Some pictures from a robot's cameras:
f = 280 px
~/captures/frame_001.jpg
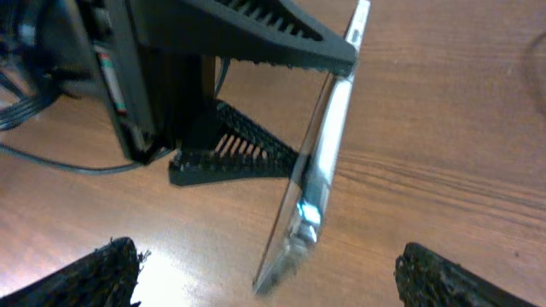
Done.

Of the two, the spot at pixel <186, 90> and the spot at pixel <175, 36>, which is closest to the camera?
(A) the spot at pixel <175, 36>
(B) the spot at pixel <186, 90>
A
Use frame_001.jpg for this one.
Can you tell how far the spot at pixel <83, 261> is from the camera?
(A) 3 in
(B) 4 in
A
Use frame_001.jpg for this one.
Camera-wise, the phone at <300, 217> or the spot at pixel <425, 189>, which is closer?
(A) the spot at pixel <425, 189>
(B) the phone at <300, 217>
B
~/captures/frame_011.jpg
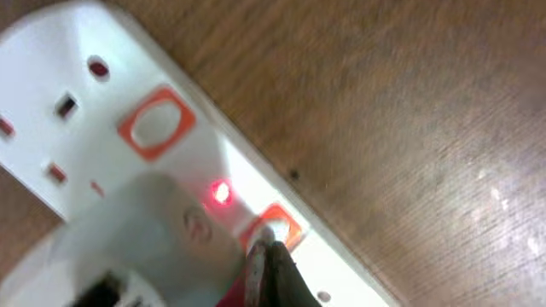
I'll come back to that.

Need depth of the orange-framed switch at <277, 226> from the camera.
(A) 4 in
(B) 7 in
A
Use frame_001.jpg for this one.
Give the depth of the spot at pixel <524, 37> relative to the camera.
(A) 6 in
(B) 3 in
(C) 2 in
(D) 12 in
D
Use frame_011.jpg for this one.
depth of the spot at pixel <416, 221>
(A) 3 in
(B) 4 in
B
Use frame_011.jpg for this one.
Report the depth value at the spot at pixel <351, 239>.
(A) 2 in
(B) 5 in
B
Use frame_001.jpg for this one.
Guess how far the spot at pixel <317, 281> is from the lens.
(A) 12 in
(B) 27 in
A
